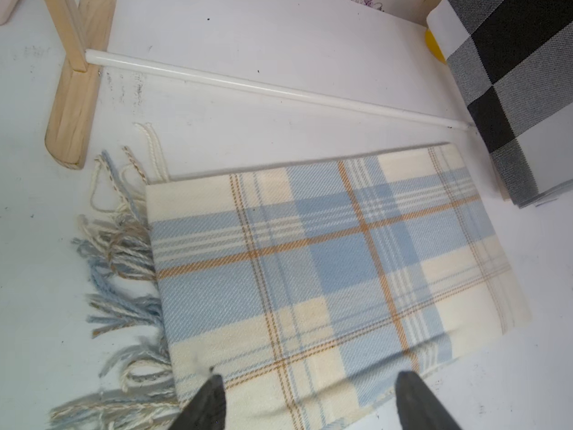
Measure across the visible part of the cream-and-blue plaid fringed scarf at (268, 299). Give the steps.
Real size ≈ 47.4 cm
Opposite edges: (124, 368), (480, 200)
Apparent size = √((480 − 124)² + (368 − 200)²) = 394 px
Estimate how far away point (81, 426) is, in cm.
23.1
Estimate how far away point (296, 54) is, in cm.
43.5
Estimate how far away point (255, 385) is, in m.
0.278
